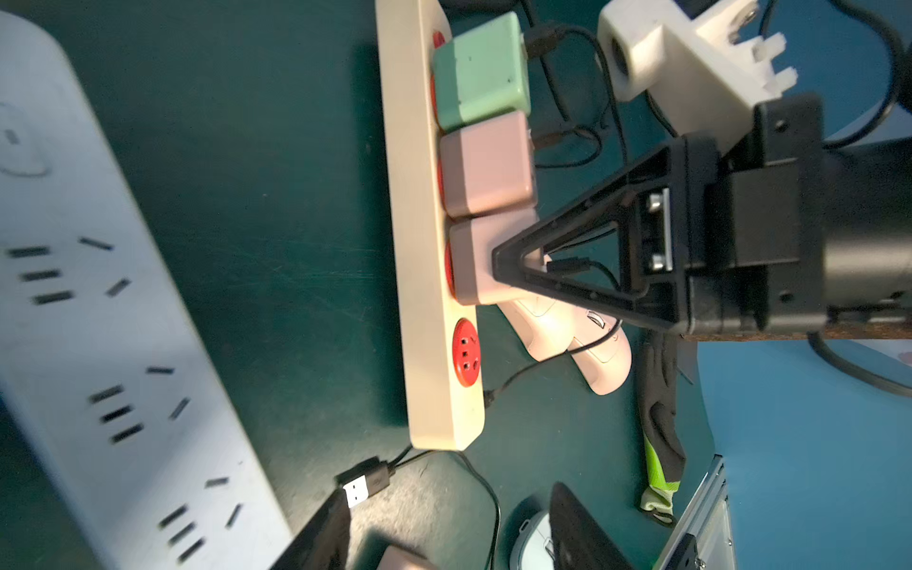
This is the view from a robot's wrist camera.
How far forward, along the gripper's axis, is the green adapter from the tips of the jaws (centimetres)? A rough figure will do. ~12 centimeters
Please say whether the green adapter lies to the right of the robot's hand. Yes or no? yes
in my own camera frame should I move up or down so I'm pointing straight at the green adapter up
